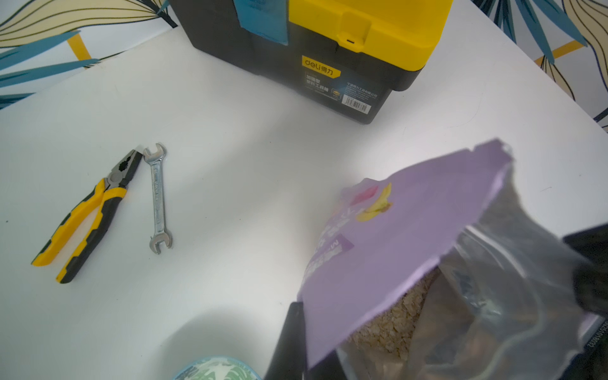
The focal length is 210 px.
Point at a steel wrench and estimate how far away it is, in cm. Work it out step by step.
Location: (158, 197)
Endpoints: (154, 152), (160, 243)
Size in the image = sqrt((160 - 154)^2 + (243 - 152)^2) = 91 px
True size: about 12.5 cm
Depth = focal length * true size / size in the image = 210 * 12.5 / 91 = 28.8 cm
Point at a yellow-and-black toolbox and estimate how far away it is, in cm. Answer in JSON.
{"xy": [322, 49], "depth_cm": 24.1}
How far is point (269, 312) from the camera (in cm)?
27.3
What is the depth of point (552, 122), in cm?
36.0
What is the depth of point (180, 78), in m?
0.357
